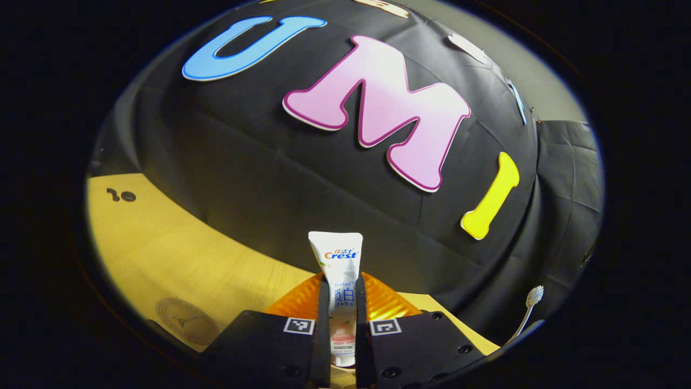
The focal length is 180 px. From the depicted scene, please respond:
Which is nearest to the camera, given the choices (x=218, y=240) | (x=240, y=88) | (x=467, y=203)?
(x=240, y=88)

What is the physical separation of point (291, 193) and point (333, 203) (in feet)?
0.27

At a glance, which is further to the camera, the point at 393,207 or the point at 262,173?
the point at 393,207

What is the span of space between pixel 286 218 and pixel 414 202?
26.3 centimetres

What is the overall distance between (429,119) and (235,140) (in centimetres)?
38.4

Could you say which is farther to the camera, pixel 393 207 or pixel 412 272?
pixel 412 272

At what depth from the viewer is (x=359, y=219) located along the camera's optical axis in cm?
34.0

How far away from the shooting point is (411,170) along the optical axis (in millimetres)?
318

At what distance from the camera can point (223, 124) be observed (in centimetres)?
23.6

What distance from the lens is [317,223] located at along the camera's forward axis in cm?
33.6

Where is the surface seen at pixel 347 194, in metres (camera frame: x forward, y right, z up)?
(0.318, 0.005, 0.012)

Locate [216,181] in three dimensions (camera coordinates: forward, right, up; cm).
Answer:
(27.9, -26.1, 4.3)

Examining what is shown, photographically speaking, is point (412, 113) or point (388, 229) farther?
point (388, 229)

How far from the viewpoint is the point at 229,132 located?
9.66 inches

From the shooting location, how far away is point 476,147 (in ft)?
1.07

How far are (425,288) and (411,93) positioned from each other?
0.63 m

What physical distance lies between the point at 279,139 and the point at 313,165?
80 mm

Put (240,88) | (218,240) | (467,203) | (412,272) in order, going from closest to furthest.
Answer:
1. (240,88)
2. (218,240)
3. (467,203)
4. (412,272)

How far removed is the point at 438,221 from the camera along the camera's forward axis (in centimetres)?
36.9

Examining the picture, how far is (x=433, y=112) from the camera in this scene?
0.29m

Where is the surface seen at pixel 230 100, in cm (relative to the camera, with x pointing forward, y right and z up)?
(22.0, -21.6, 21.3)

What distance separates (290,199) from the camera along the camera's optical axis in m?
0.31

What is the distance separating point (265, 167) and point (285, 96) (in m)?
0.15
